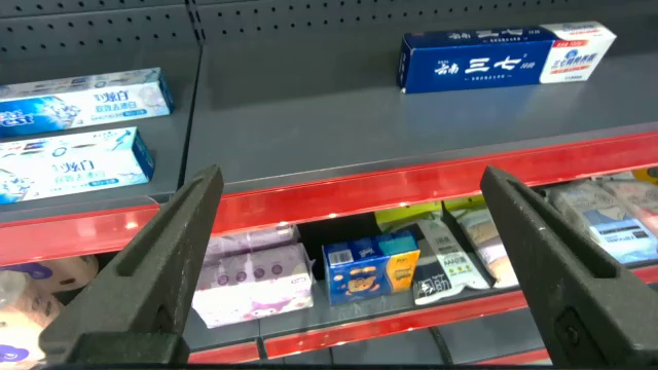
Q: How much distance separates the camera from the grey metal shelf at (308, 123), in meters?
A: Estimated at 0.367 m.
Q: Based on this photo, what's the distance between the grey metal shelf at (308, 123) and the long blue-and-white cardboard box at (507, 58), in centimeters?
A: About 23.5 cm apart.
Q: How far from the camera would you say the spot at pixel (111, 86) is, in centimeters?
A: The spot at pixel (111, 86) sits about 35.9 cm away.
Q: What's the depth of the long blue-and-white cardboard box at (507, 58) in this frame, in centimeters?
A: I'd say 37.8 cm.
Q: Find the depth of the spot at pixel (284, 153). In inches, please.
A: 13.1 in, roughly.
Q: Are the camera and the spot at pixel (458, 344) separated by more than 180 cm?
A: No
